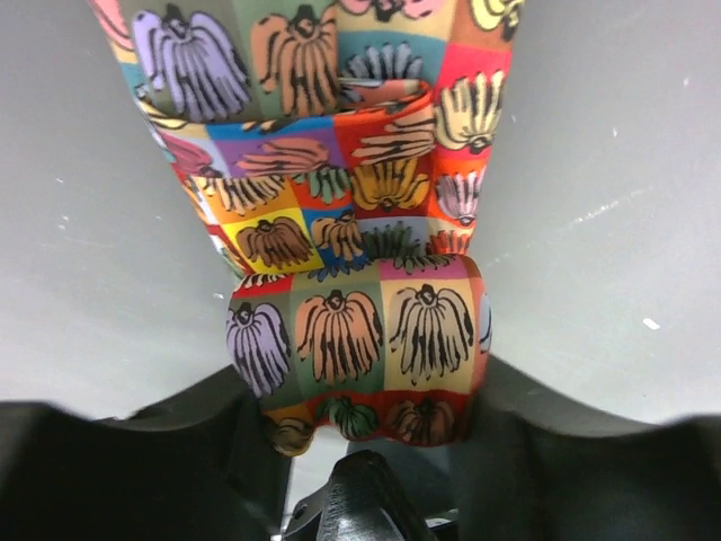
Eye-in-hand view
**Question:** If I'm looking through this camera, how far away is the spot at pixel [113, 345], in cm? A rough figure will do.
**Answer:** Approx. 16 cm

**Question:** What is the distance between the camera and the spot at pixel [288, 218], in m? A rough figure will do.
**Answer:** Approx. 0.08 m

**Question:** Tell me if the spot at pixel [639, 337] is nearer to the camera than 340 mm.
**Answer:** Yes

